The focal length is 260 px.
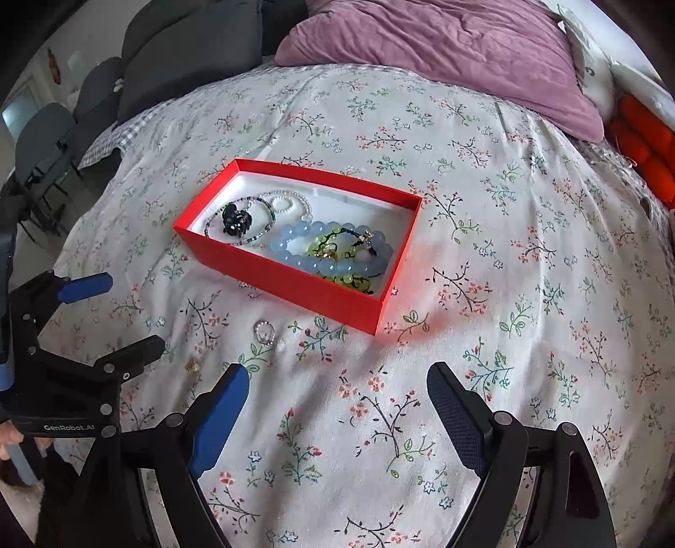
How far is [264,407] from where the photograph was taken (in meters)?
0.169

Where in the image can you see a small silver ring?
(264, 331)

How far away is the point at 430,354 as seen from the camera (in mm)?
171

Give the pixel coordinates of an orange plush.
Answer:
(645, 143)

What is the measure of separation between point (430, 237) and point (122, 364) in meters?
0.255

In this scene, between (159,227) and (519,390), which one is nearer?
(519,390)

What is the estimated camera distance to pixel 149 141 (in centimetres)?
41.7

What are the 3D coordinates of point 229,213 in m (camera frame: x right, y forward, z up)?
(-0.084, 0.182, 0.064)

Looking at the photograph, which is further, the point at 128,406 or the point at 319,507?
the point at 128,406

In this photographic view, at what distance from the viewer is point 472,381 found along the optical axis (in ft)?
0.530

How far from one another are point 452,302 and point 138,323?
28.8cm

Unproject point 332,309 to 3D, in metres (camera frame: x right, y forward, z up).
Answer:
(-0.005, 0.177, -0.009)

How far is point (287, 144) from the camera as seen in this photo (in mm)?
291

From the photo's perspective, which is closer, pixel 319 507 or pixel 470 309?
pixel 319 507

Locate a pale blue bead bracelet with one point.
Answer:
[304,249]

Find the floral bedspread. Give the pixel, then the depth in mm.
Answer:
[506,252], 207 mm

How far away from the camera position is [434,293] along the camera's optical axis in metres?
0.198

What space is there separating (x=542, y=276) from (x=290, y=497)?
28.0 cm

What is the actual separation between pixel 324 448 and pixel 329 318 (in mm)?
95

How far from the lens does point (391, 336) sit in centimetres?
18.4

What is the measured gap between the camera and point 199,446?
6.1 centimetres

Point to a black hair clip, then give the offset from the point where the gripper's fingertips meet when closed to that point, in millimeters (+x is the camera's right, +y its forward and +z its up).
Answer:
(236, 221), offset (-80, 55, 94)

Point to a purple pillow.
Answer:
[443, 55]
